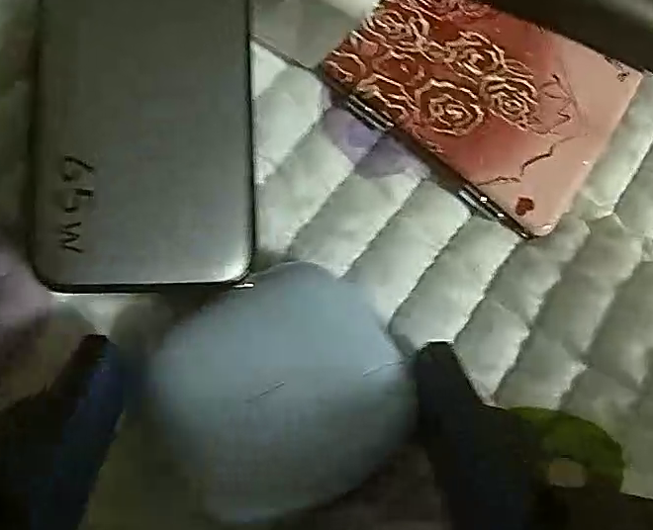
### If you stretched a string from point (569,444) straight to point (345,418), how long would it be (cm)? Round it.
5 centimeters or so.

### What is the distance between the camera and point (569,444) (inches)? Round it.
Somewhere near 4 inches.

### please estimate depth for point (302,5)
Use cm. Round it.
The depth is 12 centimeters.

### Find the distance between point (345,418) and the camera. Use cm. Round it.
11 centimeters.

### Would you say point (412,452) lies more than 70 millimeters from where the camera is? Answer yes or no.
Yes.

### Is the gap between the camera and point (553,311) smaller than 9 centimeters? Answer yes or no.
No.

